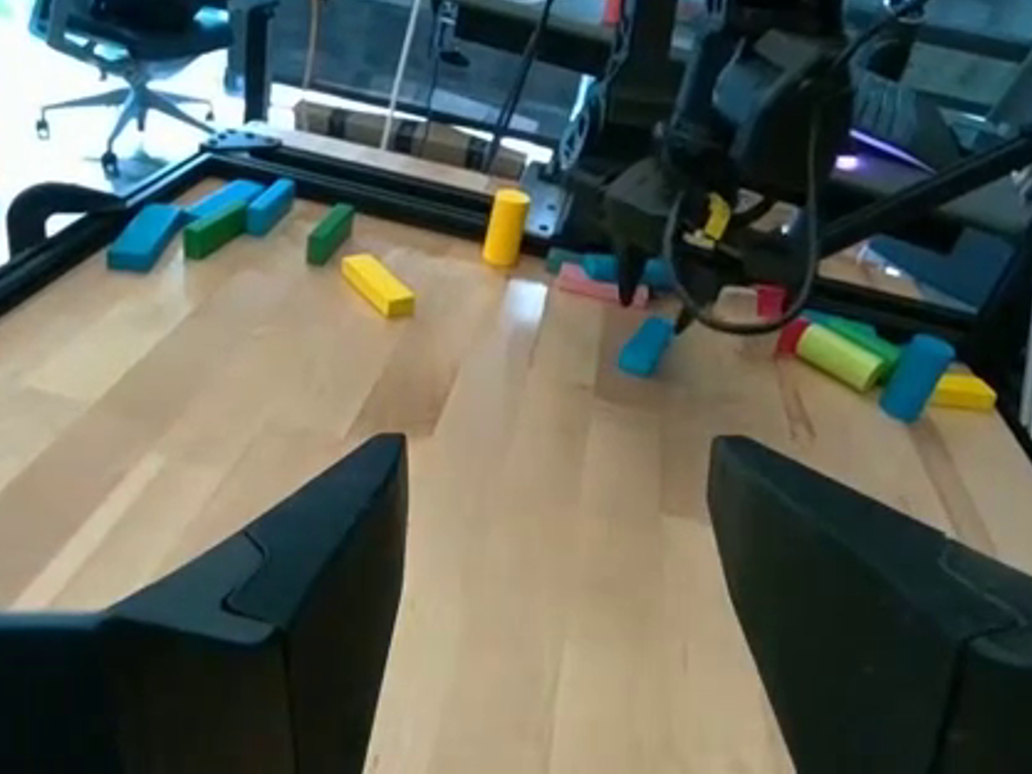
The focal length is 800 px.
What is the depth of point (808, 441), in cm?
54.0
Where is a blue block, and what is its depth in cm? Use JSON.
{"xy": [270, 204], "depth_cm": 66.1}
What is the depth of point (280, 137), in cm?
81.1
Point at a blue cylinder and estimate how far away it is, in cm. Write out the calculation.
Position in the image: (931, 354)
Opposite edges: (892, 416), (937, 340)
Size in the image = √((937 - 892)² + (416 - 340)²) = 88 px
True size ≈ 6.4 cm
Depth = focal length · true size / size in the image = 800 · 6.4 / 88 = 58.2 cm
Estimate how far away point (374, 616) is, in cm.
8.5
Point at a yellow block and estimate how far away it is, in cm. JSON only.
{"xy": [369, 278], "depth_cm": 59.8}
